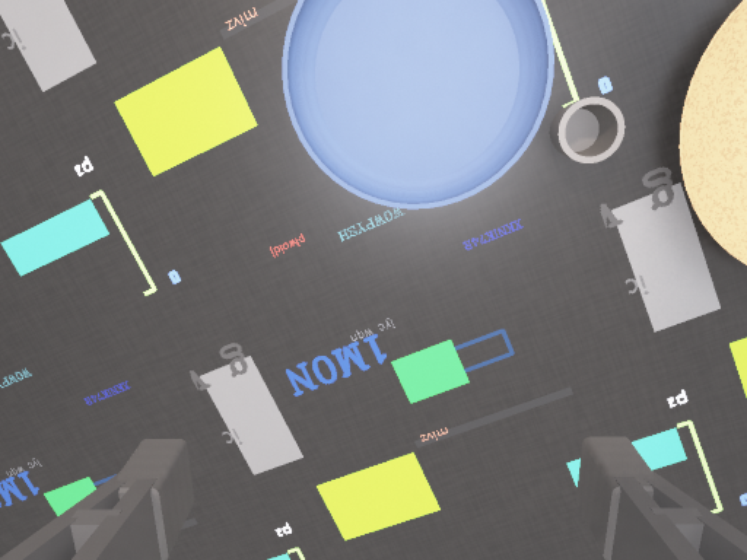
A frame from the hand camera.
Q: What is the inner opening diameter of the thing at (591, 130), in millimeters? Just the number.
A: 29
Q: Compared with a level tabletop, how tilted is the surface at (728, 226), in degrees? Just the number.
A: 27
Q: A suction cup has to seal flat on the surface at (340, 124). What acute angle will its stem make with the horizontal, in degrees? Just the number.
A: 90
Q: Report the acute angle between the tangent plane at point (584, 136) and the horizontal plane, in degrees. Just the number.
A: 0
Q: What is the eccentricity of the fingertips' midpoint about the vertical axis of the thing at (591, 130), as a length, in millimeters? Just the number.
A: 115
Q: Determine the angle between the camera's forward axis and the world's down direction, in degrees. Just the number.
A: 16
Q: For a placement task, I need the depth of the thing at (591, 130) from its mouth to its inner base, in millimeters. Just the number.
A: 30
